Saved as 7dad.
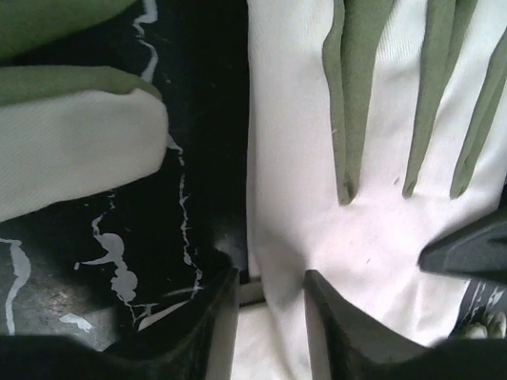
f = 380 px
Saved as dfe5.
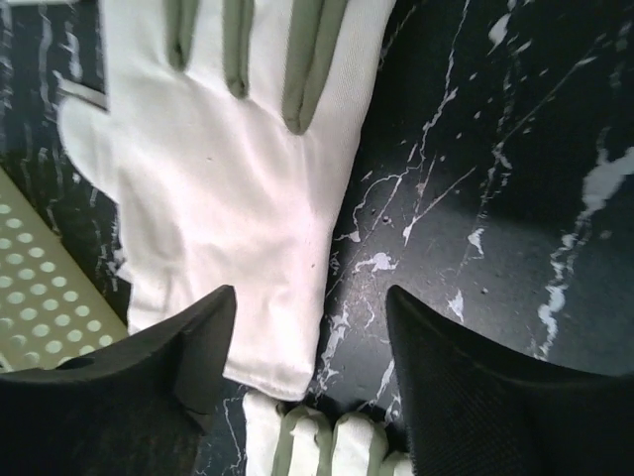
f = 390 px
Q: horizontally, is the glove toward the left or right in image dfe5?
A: Left.
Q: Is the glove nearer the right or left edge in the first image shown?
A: Left.
